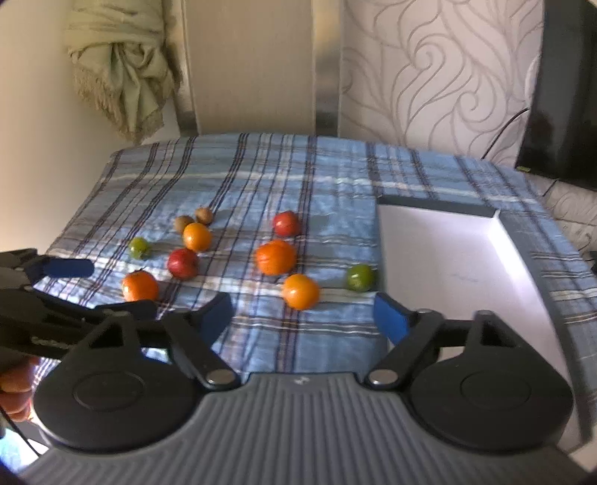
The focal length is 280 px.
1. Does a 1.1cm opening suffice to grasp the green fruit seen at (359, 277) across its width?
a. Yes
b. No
b
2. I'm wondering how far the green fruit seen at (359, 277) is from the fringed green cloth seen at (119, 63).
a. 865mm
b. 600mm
b
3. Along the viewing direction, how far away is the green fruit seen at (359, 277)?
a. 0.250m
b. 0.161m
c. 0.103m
a
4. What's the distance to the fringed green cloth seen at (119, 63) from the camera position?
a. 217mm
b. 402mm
b
